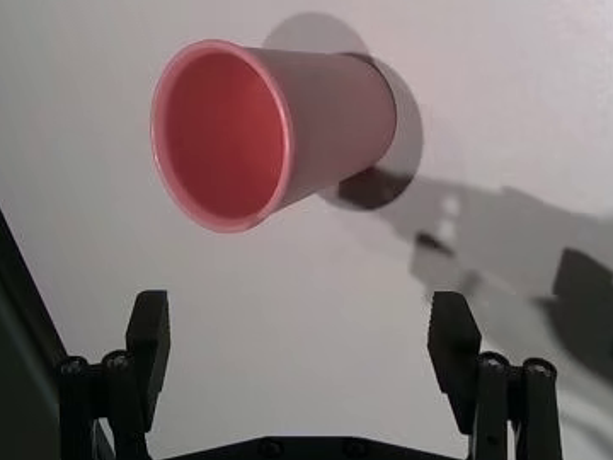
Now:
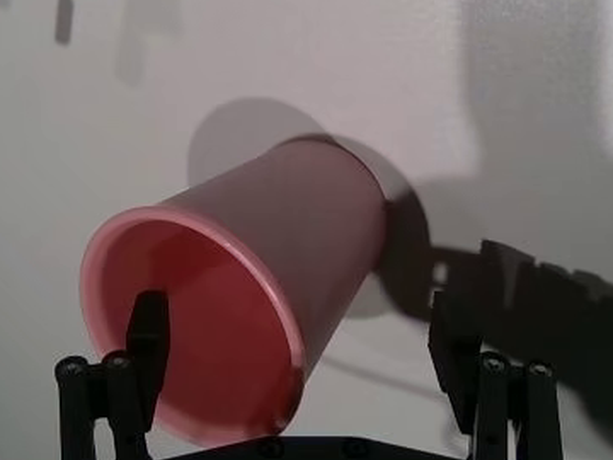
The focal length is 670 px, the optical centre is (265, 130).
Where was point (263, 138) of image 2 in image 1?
[321, 48]
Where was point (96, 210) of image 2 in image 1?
hidden
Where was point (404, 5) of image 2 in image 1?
out of view
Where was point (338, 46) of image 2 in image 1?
out of view
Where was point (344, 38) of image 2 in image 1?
out of view
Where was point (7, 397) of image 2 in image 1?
[61, 211]
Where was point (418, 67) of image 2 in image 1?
[452, 21]
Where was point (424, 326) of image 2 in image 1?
[395, 227]
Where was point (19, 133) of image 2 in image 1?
out of view
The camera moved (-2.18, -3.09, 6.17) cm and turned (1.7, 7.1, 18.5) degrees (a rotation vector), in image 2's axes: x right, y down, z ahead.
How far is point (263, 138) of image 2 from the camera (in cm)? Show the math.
In image 1: (321, 48)
Lens distortion: small
Without the rotation = (321, 48) rotated by (-1.7, -7.1, -18.5) degrees = (214, 68)
Disparity in y = 68 − 138 = -70 px
Pixels from centre = 68 − 130 = -62 px
Depth = (focal length × move down − pixels from centre × move ahead) / disparity = (670 × (-3.09) − (-62) × 6.17) / (-70) = (-2070.3 − (-382.54)) / (-70) = -1687.76 / (-70) = 24.1 cm
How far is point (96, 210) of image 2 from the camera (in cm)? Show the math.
In image 1: hidden, so can't triangulate
Estimated depth ≈ 29.2 cm
